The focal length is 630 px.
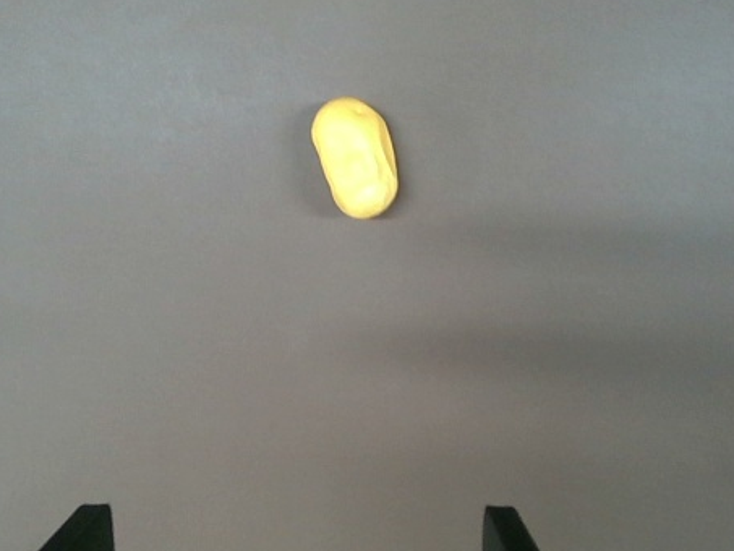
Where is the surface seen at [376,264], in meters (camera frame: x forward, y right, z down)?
(0.531, 0.008, -0.008)

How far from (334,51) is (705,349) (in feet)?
1.302

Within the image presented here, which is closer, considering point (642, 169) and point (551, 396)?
point (642, 169)

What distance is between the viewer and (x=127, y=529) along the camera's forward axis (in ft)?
1.914

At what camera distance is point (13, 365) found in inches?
21.73

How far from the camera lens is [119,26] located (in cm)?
49.5

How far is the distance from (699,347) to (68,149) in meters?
0.556

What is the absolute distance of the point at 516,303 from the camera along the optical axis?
53.6 cm

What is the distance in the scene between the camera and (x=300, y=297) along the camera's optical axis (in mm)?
537

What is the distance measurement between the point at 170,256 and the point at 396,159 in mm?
206

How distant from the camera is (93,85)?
1.651ft

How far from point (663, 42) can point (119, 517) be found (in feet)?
2.053

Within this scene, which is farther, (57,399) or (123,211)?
(57,399)

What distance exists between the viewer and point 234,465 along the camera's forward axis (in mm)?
568

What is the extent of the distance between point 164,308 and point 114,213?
9.1cm

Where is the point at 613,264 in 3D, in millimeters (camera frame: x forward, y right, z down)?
(530, 204, -8)

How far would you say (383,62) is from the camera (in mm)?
500

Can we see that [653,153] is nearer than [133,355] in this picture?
Yes

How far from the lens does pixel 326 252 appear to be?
52.9cm

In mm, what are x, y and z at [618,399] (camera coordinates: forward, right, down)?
(552, 219, 109)

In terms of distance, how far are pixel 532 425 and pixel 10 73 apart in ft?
1.737
